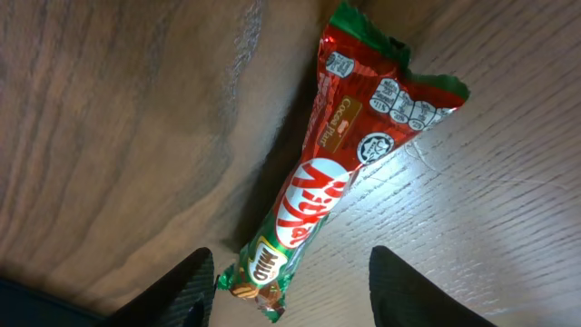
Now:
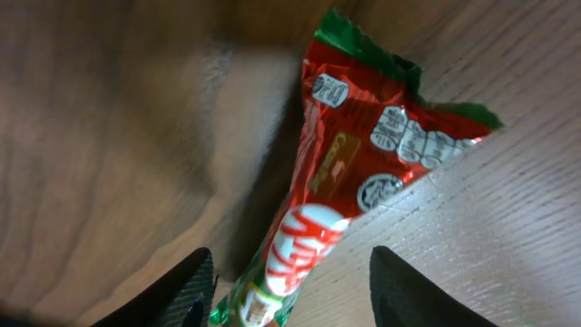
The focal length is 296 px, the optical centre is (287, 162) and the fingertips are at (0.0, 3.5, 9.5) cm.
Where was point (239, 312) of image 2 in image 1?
[248, 267]
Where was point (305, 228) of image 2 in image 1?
[313, 179]
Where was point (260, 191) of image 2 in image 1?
[272, 162]
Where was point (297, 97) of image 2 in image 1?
[311, 76]
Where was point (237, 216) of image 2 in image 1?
[249, 186]
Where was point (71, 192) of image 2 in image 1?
[105, 155]
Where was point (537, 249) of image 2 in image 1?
[513, 228]
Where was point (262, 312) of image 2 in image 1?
[270, 263]
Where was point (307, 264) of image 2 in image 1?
[313, 215]
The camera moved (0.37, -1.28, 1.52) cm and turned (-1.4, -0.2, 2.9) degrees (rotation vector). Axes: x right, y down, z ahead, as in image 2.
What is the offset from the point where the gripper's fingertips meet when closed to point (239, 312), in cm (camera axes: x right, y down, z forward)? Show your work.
Same point in image 1: (248, 267)
Lens distortion: small
With the camera's turn undone = (248, 267) rotated by (1.4, 0.2, -2.9) degrees = (255, 261)
Disparity in y = 261 - 312 = -51 px
Pixels from centre = 261 - 162 = 99 px
Depth = (focal length × move down - pixels from centre × move ahead) / disparity = (296 × (-1.28) - 99 × 1.52) / (-51) = (-378.88 - 150.48) / (-51) = -529.36 / (-51) = 10.4 cm
Right of the camera = (x - centre x) × depth / focal length = (239 - 287) × 10.4 / 296 = -1.7 cm
Down from the camera = (y - centre y) × depth / focal length = (312 - 162) × 10.4 / 296 = 5.3 cm
Offset = (right, down, depth) - fingertips = (-1.7, 5.3, 10.4) - (0.0, 3.5, 9.5) = (-1.7, 1.8, 0.9) cm
Would the fingertips close on that exact spot? no
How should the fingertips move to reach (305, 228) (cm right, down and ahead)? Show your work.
Same point in image 1: (313, 179)
Lens distortion: small
With the camera's turn undone = (313, 179) rotated by (1.4, 0.2, -2.9) degrees = (315, 170)
Disparity in y = 170 - 228 = -58 px
Pixels from centre = 170 - 162 = 8 px
Depth = (focal length × move down - pixels from centre × move ahead) / disparity = (296 × (-1.28) - 8 × 1.52) / (-58) = (-378.88 - 12.16) / (-58) = -391.04 / (-58) = 6.7 cm
Right of the camera = (x - centre x) × depth / focal length = (305 - 287) × 6.7 / 296 = 0.4 cm
Down from the camera = (y - centre y) × depth / focal length = (228 - 162) × 6.7 / 296 = 1.5 cm
Offset = (right, down, depth) - fingertips = (0.4, 1.5, 6.7) - (0.0, 3.5, 9.5) = (0.4, -2.0, -2.8) cm
Would the fingertips close on that exact spot? no
